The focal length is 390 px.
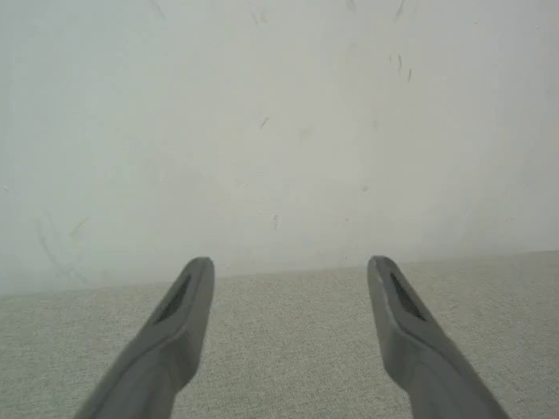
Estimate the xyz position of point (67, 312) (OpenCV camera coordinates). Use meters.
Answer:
(-0.165, 0.081, 0.317)

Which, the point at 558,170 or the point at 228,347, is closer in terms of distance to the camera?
the point at 228,347

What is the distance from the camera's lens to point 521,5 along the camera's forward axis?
485mm

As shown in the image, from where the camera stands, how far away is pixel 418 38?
46.3 cm

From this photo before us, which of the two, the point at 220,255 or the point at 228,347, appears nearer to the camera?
the point at 228,347

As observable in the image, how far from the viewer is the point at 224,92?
42.5 cm

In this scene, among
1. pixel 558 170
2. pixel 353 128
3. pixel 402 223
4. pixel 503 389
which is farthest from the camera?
pixel 558 170

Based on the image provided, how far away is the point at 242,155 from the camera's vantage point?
18.16 inches

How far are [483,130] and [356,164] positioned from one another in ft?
0.683

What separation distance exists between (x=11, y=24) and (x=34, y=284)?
27.0 cm

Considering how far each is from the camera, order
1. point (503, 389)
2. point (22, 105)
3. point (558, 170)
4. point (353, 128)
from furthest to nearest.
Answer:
point (558, 170) > point (353, 128) > point (22, 105) > point (503, 389)

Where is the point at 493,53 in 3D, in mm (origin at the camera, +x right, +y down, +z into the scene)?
(284, -208, 503)

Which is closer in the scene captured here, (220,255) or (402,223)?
(220,255)

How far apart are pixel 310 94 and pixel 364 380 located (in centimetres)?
31.6

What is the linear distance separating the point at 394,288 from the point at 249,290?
11.18 inches

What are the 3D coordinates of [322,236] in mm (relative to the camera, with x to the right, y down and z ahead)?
(61, 39, 550)

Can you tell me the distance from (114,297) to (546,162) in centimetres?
67.0

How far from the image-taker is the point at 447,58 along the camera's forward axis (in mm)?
486

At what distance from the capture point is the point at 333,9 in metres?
0.419

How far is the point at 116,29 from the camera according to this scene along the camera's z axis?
371mm

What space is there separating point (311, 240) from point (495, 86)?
33.6 cm

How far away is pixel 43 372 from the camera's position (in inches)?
9.88

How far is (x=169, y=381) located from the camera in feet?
0.257
